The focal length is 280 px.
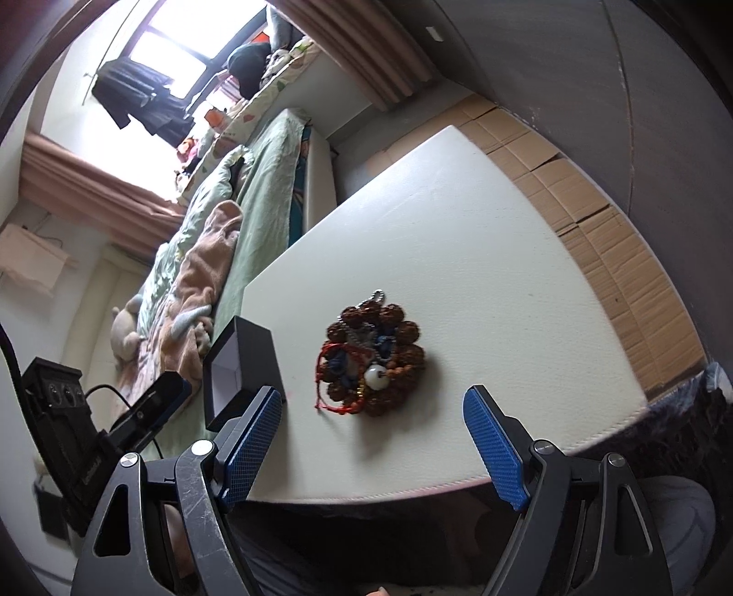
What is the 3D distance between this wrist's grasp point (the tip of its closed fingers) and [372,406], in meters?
0.085

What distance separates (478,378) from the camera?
178 millimetres

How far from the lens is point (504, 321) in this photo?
0.179 meters

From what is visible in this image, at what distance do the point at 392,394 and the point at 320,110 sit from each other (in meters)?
1.799

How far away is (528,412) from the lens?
14.5cm

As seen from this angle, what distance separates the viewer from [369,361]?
221mm

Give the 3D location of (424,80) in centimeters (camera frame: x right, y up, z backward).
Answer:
(31.0, 134.5, -118.3)

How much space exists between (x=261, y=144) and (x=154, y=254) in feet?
5.213

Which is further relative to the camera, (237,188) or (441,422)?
(237,188)

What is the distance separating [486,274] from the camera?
200mm

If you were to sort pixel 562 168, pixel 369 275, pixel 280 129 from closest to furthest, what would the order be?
pixel 369 275 → pixel 562 168 → pixel 280 129

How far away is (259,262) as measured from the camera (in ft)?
1.873

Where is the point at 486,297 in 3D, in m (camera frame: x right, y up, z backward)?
(0.085, 0.013, -0.195)

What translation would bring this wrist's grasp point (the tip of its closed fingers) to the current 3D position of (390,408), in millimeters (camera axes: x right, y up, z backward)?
(14, -36, -81)

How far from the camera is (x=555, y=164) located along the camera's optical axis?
2.062ft

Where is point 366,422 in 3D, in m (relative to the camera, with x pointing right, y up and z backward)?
(-0.004, -0.089, -0.223)

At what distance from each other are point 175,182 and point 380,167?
1.866 meters

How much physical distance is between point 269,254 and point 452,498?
66.5 cm

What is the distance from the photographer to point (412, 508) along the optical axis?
502mm

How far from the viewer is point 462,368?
18.9 cm

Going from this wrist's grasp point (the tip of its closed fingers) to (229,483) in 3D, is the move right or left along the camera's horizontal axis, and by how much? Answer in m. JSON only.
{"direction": "left", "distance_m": 0.042}

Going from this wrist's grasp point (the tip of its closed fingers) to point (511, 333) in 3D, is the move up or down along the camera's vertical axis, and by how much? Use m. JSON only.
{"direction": "up", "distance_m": 0.024}

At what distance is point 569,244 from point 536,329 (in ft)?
1.876

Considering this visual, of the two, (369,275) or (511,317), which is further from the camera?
(369,275)

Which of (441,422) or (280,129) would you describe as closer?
(441,422)

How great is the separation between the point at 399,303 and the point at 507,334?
0.103 metres

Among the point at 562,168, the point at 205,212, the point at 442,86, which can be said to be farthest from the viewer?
the point at 442,86
